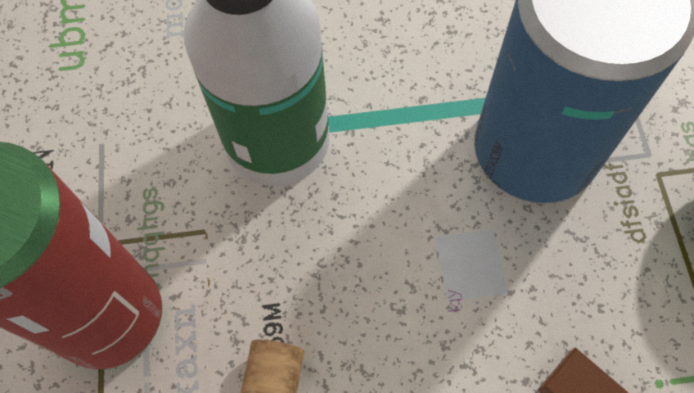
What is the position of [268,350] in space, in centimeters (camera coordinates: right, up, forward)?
(-3.5, -6.7, 30.8)

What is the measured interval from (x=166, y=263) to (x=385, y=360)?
0.12 meters

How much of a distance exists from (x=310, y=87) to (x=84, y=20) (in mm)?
185

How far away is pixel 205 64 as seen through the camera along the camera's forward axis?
0.28m

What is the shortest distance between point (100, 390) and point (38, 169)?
0.14m

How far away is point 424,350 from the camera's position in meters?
0.33

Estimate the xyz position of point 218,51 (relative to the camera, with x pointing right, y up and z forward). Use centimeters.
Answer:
(-5.0, 5.6, 27.3)

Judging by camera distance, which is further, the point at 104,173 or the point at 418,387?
the point at 104,173

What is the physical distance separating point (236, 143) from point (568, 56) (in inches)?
6.12

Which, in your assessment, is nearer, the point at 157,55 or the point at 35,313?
the point at 35,313

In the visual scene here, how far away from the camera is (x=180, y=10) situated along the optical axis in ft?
1.36

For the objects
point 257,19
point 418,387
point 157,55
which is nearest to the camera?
point 257,19

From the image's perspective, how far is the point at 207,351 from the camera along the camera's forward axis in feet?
1.09

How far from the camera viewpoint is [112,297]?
0.901 ft

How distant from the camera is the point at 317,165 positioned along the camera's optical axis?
1.210 ft

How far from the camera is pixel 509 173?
1.118 ft

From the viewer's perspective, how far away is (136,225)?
14.16 inches
